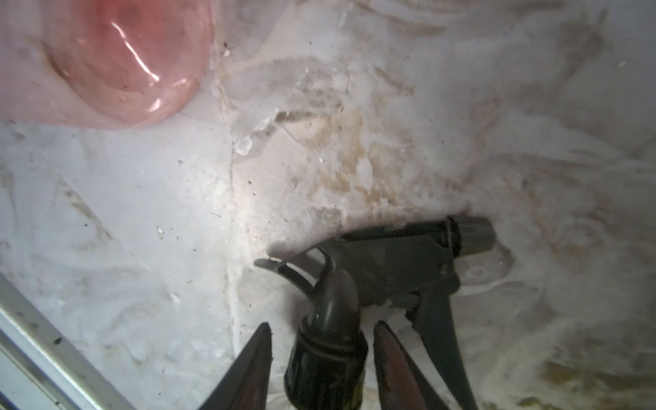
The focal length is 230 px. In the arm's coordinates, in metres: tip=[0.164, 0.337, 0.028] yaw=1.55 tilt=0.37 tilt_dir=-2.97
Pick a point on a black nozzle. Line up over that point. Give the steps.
Black nozzle: at (390, 262)
Spot straight below the gripper: (324, 334)
Gap right in the image ≈ 0.026 m
Gap up in the image ≈ 0.030 m
Image right, in the arm's axes = (cos(yaw), sin(yaw)) = (cos(1.55), sin(1.55)) = (0.021, 1.000)
Image up, in the arm's axes = (-sin(yaw), cos(yaw)) = (-1.000, 0.021)
Move = gap right × image right + gap up × image up = 0.026 × (0.021, 1.000) + 0.030 × (-1.000, 0.021) = (-0.029, 0.027) m
Goal = tip + move = (0.164, 0.337) + (-0.029, 0.027) = (0.135, 0.364) m
Length of the move = √((-0.029)² + 0.027²) = 0.040 m
Lined up already (within 0.02 m)? 0.040 ≥ 0.02, so no
